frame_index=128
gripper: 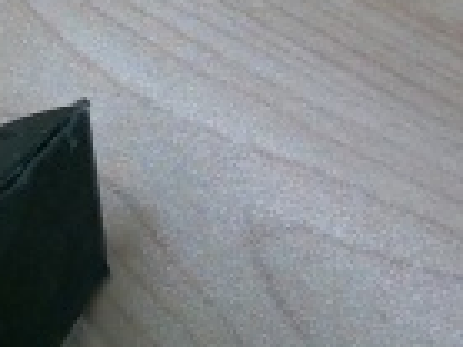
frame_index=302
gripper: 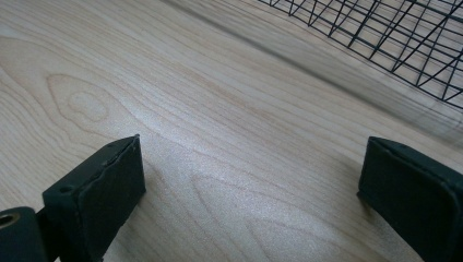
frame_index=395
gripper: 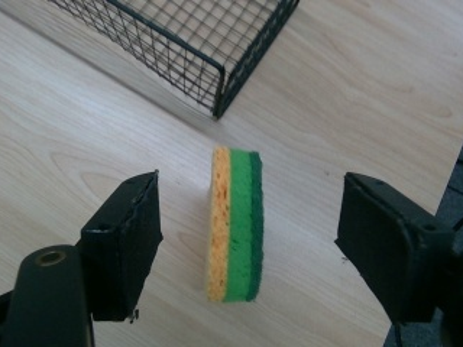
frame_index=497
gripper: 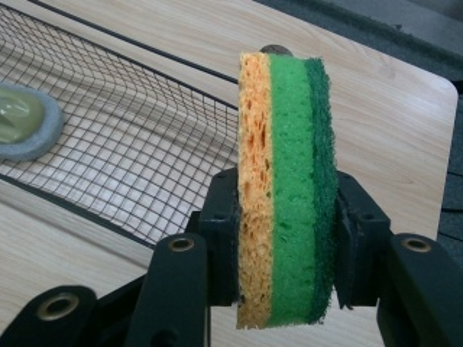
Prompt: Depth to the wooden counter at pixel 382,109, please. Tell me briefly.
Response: I'd estimate 39.1 centimeters.

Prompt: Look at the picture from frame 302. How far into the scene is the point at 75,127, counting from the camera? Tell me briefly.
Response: The point at 75,127 sits about 11.1 centimeters away.

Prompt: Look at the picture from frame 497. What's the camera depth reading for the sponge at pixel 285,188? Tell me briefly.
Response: Maybe 8.1 centimeters.

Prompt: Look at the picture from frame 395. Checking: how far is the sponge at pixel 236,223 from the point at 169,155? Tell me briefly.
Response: About 11.6 centimeters apart.

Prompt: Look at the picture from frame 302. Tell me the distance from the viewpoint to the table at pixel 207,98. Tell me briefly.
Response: 11.8 centimeters or so.

